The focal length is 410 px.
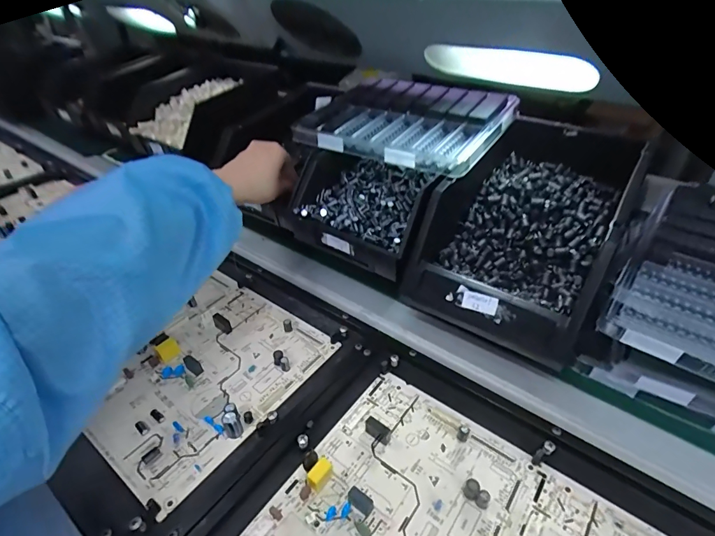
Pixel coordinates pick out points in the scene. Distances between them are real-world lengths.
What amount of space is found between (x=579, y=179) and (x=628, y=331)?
21.2 cm

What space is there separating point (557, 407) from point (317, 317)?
0.780 feet

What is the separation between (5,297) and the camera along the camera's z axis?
0.239 metres

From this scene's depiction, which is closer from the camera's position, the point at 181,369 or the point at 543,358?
the point at 543,358

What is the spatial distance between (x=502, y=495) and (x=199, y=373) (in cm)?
27.2

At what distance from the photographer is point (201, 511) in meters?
0.282

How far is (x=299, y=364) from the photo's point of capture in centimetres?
38.5

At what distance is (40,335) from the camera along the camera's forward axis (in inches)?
9.76

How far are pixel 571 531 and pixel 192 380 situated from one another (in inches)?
12.59

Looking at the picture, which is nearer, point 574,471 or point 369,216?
point 574,471

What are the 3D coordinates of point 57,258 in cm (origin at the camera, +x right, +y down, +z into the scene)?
(-19.4, -0.6, 26.3)

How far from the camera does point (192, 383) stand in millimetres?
369

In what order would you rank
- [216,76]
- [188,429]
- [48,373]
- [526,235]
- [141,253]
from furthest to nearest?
1. [216,76]
2. [526,235]
3. [188,429]
4. [141,253]
5. [48,373]

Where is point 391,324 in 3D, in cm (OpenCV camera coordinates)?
(3.5, 5.8, 41.7)

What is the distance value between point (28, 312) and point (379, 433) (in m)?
0.256

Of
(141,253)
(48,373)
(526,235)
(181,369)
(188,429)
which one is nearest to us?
(48,373)

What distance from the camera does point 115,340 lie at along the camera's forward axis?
29.2 cm

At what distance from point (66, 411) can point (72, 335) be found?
0.195 feet

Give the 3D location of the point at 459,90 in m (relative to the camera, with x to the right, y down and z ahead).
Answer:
(0.123, -0.214, 0.490)

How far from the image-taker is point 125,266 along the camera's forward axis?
0.291m

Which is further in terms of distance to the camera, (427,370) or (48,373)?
(427,370)

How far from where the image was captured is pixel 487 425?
0.337m

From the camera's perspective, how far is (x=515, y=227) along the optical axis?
42.9 cm
